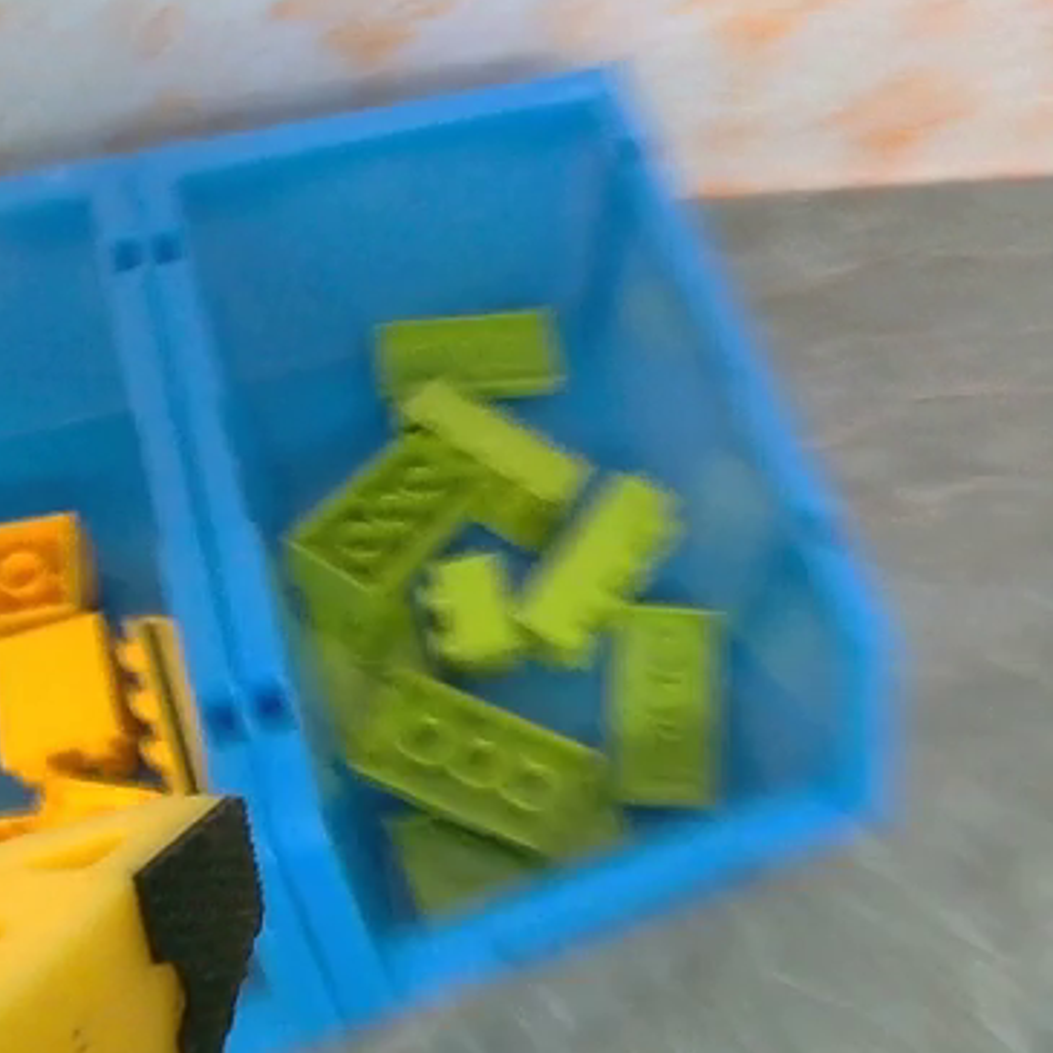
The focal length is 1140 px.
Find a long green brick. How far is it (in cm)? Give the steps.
Pixel: (454, 754)
Opposite edges: (363, 714), (611, 825)
Size in pixels = √((611 - 363)² + (825 - 714)²) = 272 px
Real size ≈ 8.0 cm
Distance = focal length × real size / size in pixels = 1140 × 8.0 / 272 = 33.5 cm
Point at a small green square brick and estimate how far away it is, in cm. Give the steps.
Pixel: (491, 356)
Opposite edges: (376, 367), (557, 349)
Size in pixels = √((557 - 376)² + (367 - 349)²) = 182 px
Real size ≈ 6.6 cm
Distance = focal length × real size / size in pixels = 1140 × 6.6 / 182 = 41.3 cm
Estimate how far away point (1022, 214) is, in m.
0.512
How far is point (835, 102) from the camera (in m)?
0.469
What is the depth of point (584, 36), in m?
0.416
